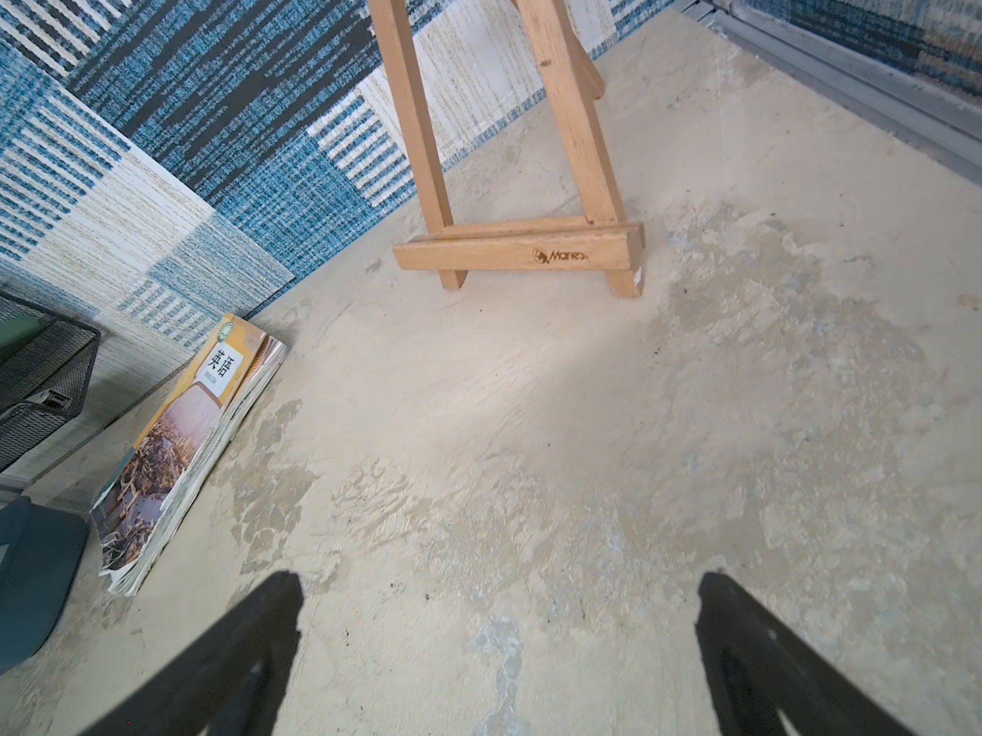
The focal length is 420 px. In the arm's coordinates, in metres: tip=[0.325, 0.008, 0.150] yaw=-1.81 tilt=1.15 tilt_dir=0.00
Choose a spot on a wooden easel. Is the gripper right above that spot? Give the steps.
Wooden easel: at (594, 242)
Where the gripper would land: (643, 646)
Offset right in the image ≈ 0.022 m (as if seen from straight overhead; perspective puts the point's pixel left of the landing spot)
Offset up in the image ≈ 0.174 m
Image right, in the arm's axes = (cos(yaw), sin(yaw)) = (cos(-1.81), sin(-1.81)) = (-0.237, -0.972)
Image up, in the arm's axes = (-sin(yaw), cos(yaw)) = (0.972, -0.237)
Move = offset right × image right + offset up × image up = 0.022 × (-0.237, -0.972) + 0.174 × (0.972, -0.237) = (0.164, -0.063) m
Target = tip + move = (0.325, 0.008) + (0.164, -0.063) = (0.489, -0.055) m
Distance to move = √(0.164² + (-0.063)²) = 0.176 m
Lined up (within 0.02 m)? 0.176 ≥ 0.02, so no
